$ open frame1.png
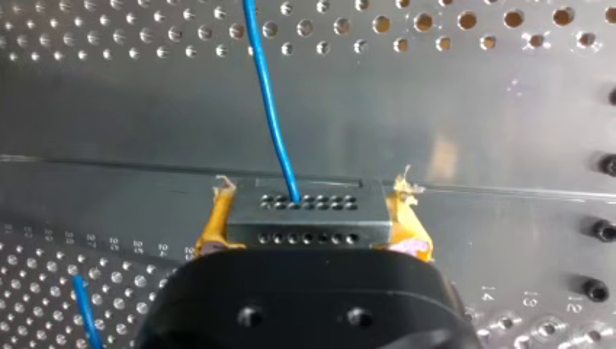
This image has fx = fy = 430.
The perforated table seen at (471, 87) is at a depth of 8.4 inches.
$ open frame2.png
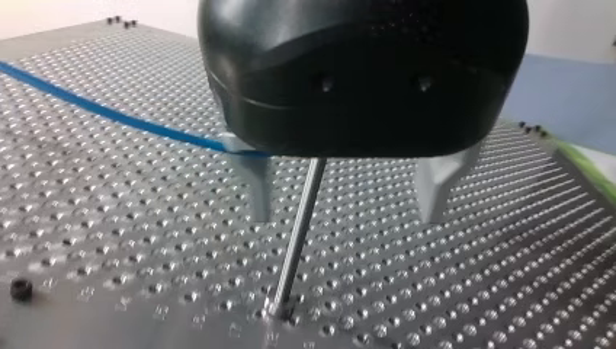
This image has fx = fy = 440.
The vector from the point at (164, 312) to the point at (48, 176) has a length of 6.1 inches.
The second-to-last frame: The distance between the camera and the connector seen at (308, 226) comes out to 4.4 inches.
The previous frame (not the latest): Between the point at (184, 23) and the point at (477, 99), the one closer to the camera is the point at (477, 99).
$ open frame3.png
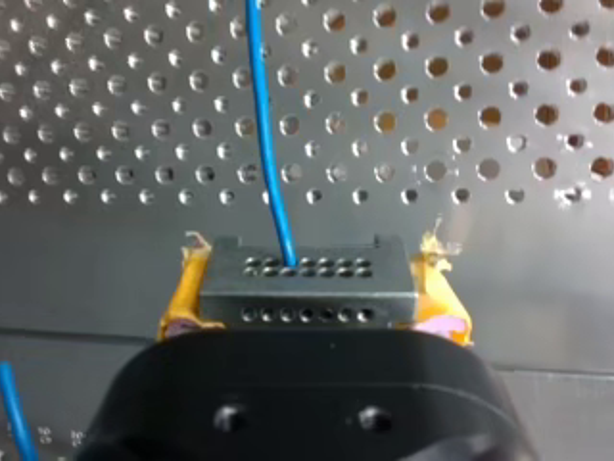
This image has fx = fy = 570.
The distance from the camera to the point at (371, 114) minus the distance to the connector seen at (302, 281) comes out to 4.8 inches.
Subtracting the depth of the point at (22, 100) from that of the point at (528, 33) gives -2.3 inches.
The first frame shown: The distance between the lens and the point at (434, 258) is 9.3 inches.
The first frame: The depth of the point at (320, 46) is 9.1 inches.
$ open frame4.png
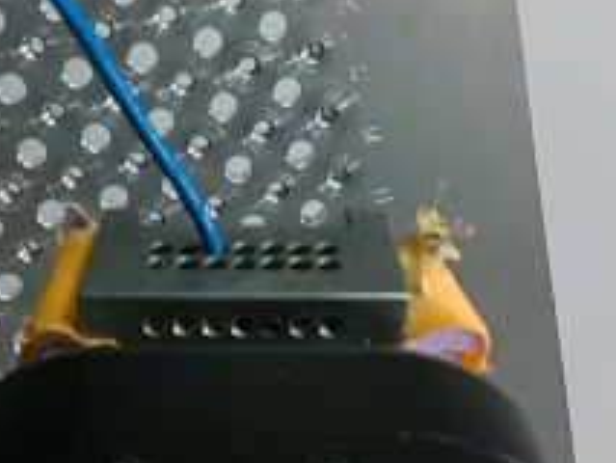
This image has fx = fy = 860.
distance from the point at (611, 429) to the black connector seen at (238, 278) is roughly 9.7 inches
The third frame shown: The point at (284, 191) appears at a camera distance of 9.8 inches.
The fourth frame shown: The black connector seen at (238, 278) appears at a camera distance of 4.6 inches.
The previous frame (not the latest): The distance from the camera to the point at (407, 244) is 9.4 inches.
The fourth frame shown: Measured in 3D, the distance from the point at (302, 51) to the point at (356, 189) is 1.9 inches.
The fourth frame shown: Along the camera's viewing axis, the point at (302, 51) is 10.2 inches out.
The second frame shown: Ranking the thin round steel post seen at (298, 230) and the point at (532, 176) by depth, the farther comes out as the point at (532, 176).
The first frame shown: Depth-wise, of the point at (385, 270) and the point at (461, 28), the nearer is the point at (385, 270).
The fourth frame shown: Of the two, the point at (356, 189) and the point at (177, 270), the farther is the point at (356, 189).
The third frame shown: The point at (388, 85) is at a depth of 9.1 inches.
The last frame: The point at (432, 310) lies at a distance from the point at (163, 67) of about 6.2 inches.
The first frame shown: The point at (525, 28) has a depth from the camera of 7.9 inches.
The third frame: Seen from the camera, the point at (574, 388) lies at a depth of 9.1 inches.
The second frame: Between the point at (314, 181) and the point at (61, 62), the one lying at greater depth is the point at (61, 62).
